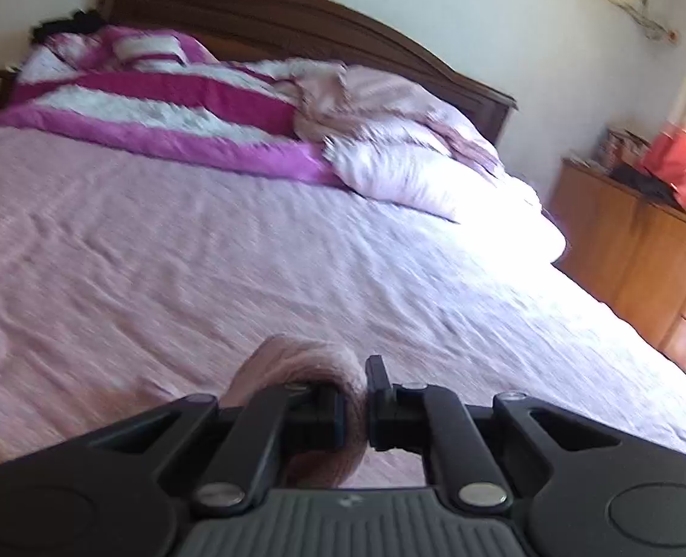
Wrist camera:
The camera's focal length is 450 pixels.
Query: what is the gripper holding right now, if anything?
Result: it's pinching a bunched-up bit of pinkish fabric.
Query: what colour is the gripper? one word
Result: black
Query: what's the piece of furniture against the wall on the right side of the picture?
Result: a wooden cabinet
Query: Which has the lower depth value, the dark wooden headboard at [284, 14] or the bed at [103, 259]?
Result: The nearer one is the bed.
